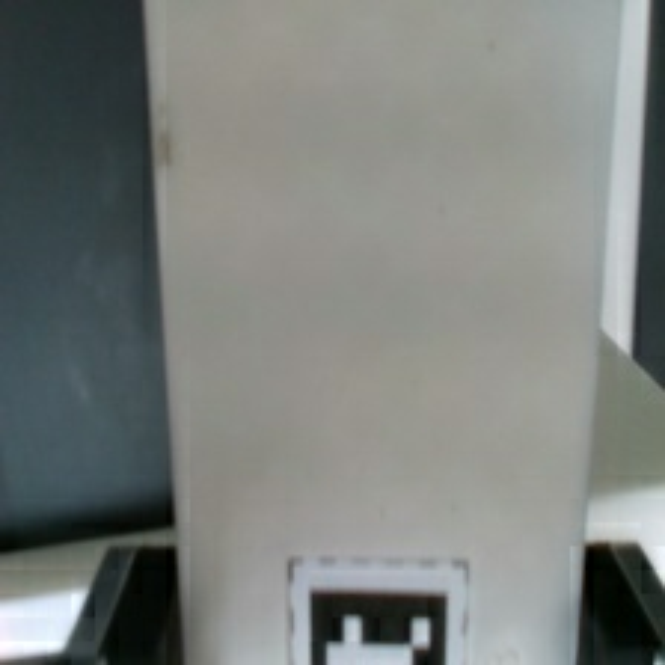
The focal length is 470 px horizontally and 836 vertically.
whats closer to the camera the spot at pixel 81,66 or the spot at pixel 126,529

the spot at pixel 81,66

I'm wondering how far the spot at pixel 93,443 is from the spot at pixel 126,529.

3.5 cm

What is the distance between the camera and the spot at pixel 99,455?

26.9 cm

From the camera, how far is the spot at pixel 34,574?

27.1 cm

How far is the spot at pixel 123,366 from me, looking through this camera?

26.0 cm

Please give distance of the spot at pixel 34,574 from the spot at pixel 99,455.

5.5 cm

